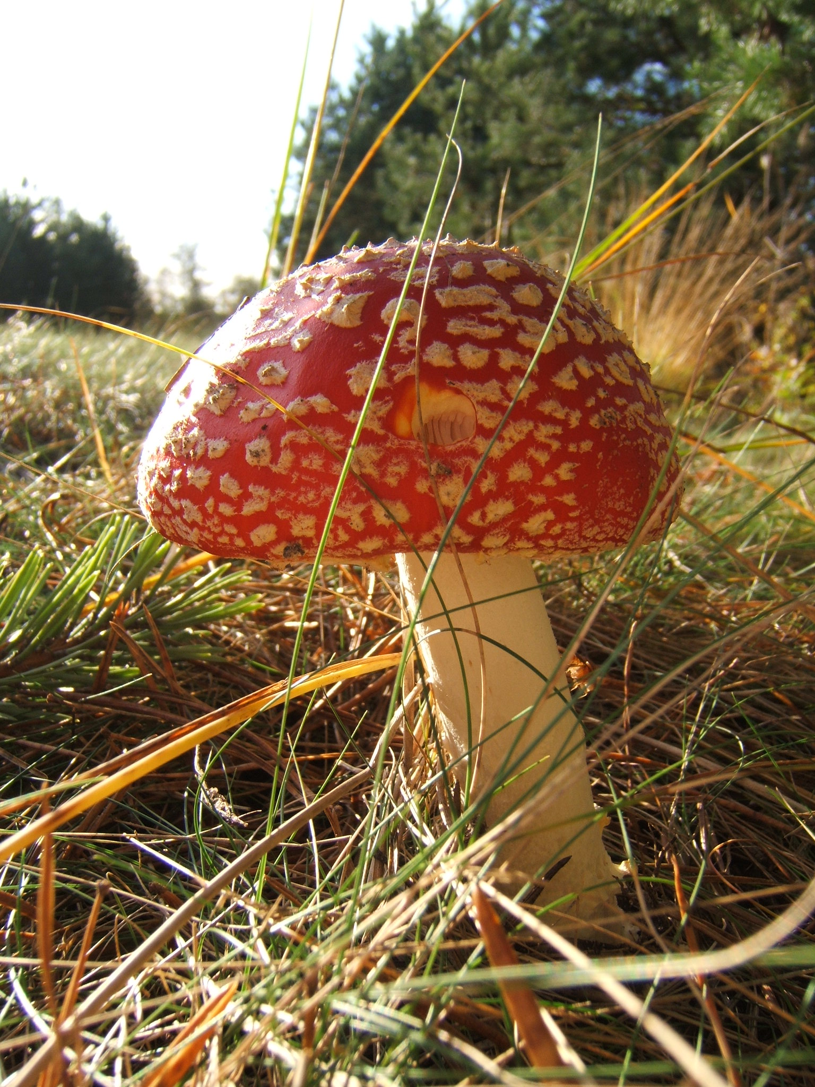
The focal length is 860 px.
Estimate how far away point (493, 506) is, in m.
0.138
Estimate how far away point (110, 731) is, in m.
0.197
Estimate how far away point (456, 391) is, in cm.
14.1
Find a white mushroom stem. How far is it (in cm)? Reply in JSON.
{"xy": [511, 724], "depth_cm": 16.7}
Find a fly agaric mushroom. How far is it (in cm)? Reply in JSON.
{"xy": [405, 499], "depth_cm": 13.9}
